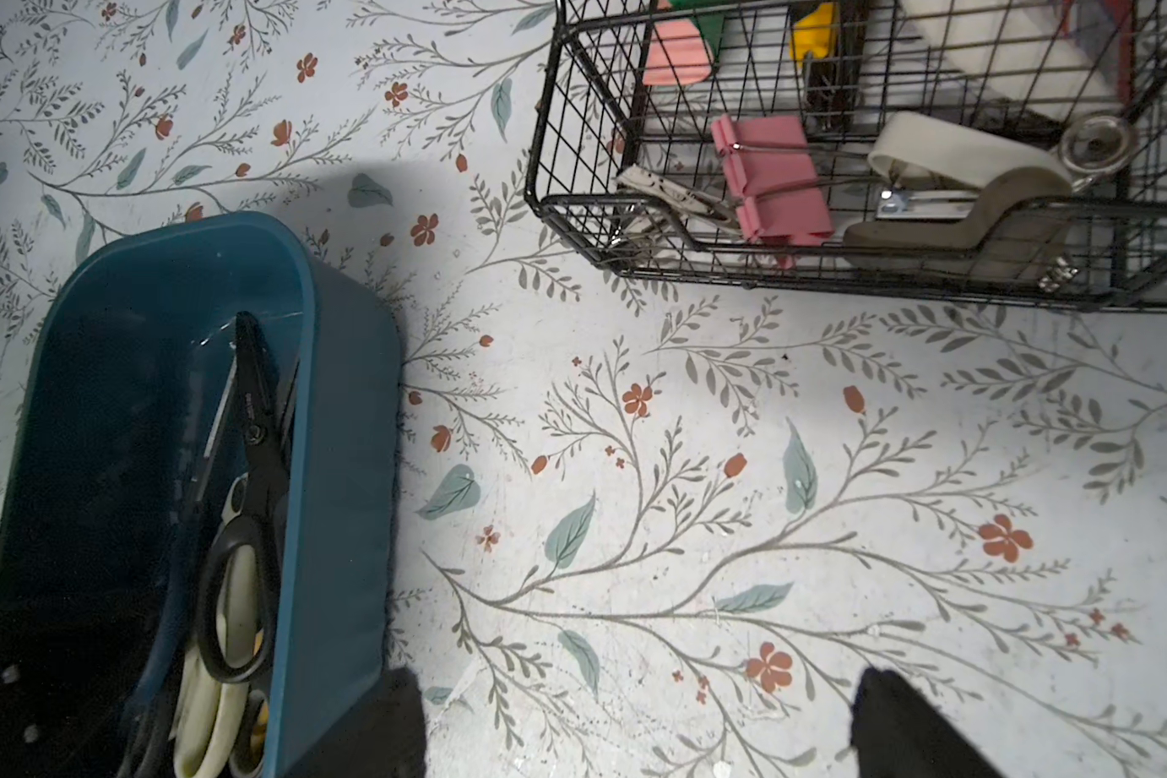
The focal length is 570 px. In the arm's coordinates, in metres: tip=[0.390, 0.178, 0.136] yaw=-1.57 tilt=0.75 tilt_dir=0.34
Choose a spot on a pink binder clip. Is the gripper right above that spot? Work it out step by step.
Pink binder clip: pixel (775, 176)
Going straight down, the gripper lands at: (751, 600)
Offset right in the picture ~ 0.018 m
Offset up in the picture ~ 0.141 m
Picture right, in the arm's axes = (cos(yaw), sin(yaw)) = (cos(-1.57), sin(-1.57)) = (0.001, -1.000)
Picture up, in the arm's axes = (-sin(yaw), cos(yaw)) = (1.000, 0.001)
Move = offset right * picture right + offset up * picture up = 0.018 * (0.001, -1.000) + 0.141 * (1.000, 0.001) = (0.141, -0.018) m
Target = tip + move = (0.390, 0.178) + (0.141, -0.018) = (0.531, 0.160) m
Distance to move = sqrt(0.141**2 + (-0.018)**2) = 0.142 m
Lined up (within 0.02 m)? 0.142 >= 0.02, so no
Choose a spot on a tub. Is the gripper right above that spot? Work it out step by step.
Tub: pixel (340, 492)
Going straight down, the gripper lands at: (751, 600)
Offset right in the picture ~ -0.149 m
Offset up in the picture ~ 0.036 m
Picture right, in the arm's axes = (cos(yaw), sin(yaw)) = (cos(-1.57), sin(-1.57)) = (0.001, -1.000)
Picture up, in the arm's axes = (-sin(yaw), cos(yaw)) = (1.000, 0.001)
Move = offset right * picture right + offset up * picture up = -0.149 * (0.001, -1.000) + 0.036 * (1.000, 0.001) = (0.036, 0.149) m
Target = tip + move = (0.390, 0.178) + (0.036, 0.149) = (0.426, 0.327) m
Distance to move = sqrt(0.036**2 + 0.149**2) = 0.153 m
Lined up (within 0.02 m)? 0.153 >= 0.02, so no
